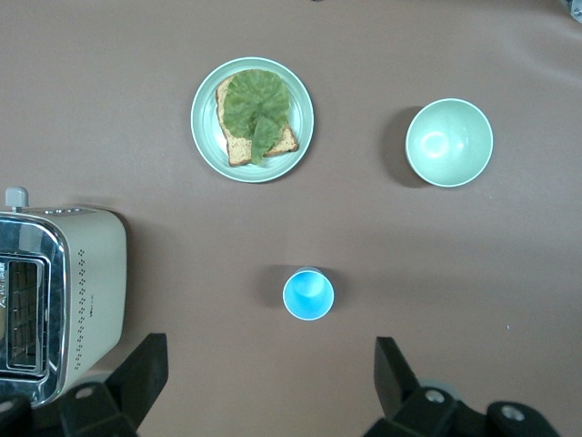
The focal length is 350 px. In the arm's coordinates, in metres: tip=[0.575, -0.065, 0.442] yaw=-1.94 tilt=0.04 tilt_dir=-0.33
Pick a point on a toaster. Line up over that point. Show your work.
Toaster: pixel (64, 255)
Where the gripper would land: (288, 245)
Offset right in the picture: about -0.277 m
Offset up in the picture: about 0.012 m, after correcting for the viewing angle (in raw pixels, the point is below the landing spot)
Picture right, in the arm's axes = (cos(yaw), sin(yaw)) = (cos(-1.94), sin(-1.94)) = (-0.361, -0.933)
Picture up, in the arm's axes = (-sin(yaw), cos(yaw)) = (0.933, -0.361)
Move = offset right * picture right + offset up * picture up = -0.277 * (-0.361, -0.933) + 0.012 * (0.933, -0.361) = (0.111, 0.254) m
New position = tip + move = (0.575, -0.065) + (0.111, 0.254) = (0.686, 0.189) m
Length of the move = sqrt(0.111^2 + 0.254^2) = 0.277 m
Already lined up (within 0.02 m)? 0.277 >= 0.02, so no
